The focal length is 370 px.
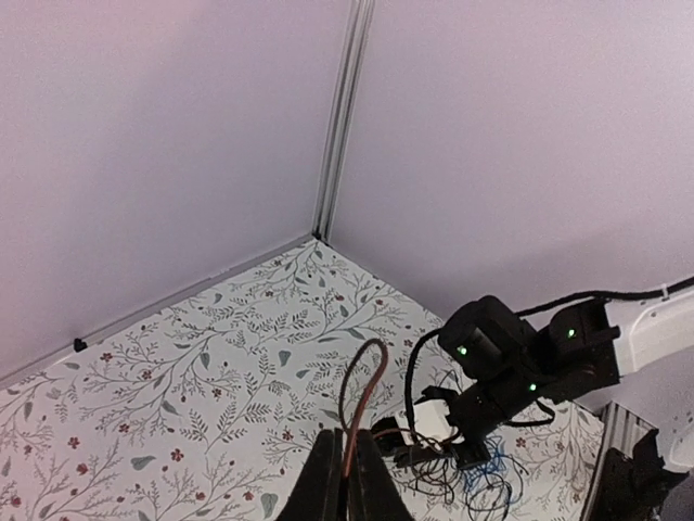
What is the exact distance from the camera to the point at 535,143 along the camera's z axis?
507 mm

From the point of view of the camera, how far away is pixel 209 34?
42.3 cm

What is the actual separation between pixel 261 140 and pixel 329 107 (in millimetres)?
170

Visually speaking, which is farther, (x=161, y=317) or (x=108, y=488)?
(x=161, y=317)

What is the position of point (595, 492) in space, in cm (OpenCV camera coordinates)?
(38.3, 35.9, 39.0)

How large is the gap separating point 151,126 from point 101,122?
7.4 centimetres

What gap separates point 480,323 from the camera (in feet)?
1.03

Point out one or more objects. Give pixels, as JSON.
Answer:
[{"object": "thin cable", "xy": [371, 383]}]

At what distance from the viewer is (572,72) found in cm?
42.8

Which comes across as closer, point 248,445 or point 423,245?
point 248,445

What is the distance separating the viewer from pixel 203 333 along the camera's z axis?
0.54 metres

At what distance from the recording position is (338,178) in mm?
788

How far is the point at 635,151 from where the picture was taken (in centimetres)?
40.7

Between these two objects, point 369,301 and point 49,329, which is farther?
point 369,301

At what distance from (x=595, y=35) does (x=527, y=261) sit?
0.39 m

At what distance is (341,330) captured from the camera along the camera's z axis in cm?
60.2

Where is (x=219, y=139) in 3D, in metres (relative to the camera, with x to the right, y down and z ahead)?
(-0.193, -0.180, 0.534)

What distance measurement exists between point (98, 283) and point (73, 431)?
0.729 feet
